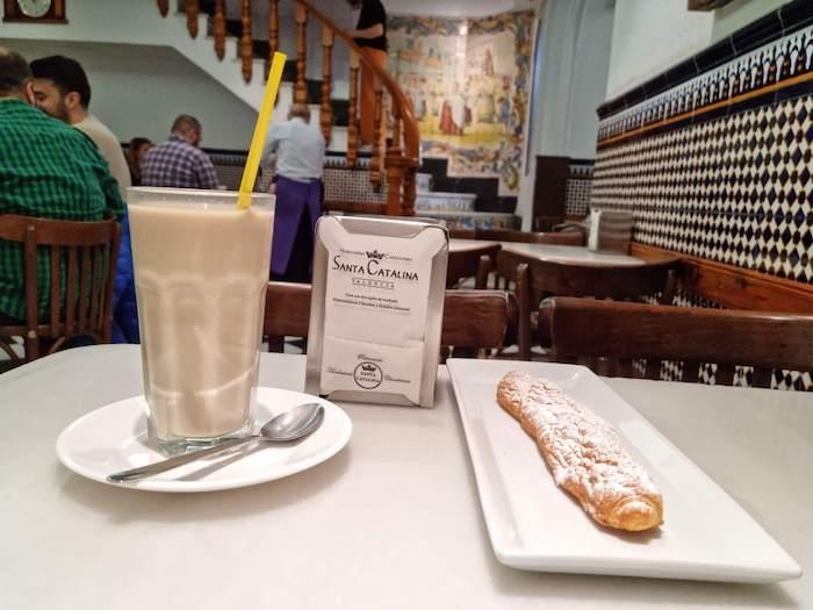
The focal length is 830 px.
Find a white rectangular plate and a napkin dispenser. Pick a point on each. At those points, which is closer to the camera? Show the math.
White rectangular plate: at (562, 519), depth ≈ 40.7 cm
Napkin dispenser: at (378, 309), depth ≈ 57.4 cm
Compare the depths: 40.7 < 57.4
Closer to the camera: white rectangular plate
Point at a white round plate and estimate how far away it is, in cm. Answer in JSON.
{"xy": [131, 449], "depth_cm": 46.9}
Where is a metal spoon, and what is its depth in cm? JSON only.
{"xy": [267, 432], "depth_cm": 48.4}
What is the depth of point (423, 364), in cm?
57.7
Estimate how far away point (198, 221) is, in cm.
47.4
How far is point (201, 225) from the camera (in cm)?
47.6
